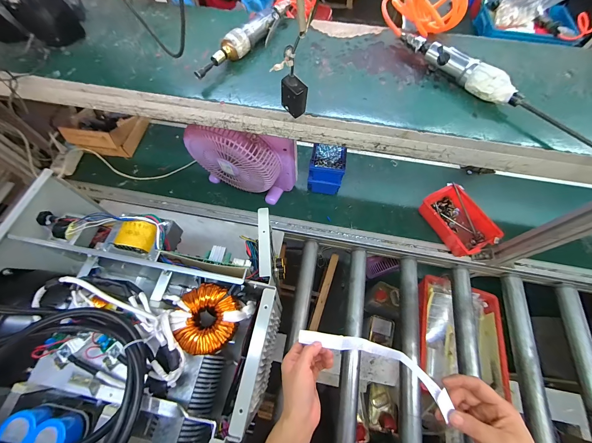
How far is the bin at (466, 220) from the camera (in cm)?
75.5
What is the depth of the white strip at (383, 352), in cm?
37.8
